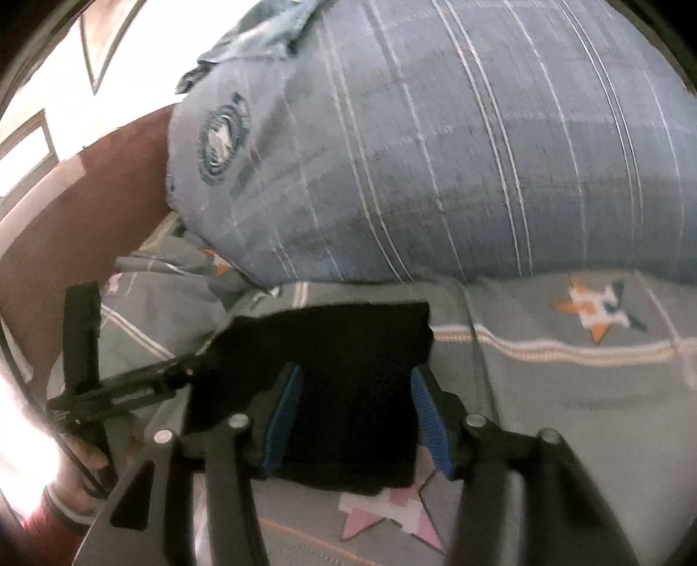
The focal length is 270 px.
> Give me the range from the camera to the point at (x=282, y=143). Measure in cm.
31.1 centimetres
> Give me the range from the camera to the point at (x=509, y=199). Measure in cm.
22.6 centimetres
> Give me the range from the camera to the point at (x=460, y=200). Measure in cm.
25.0 centimetres
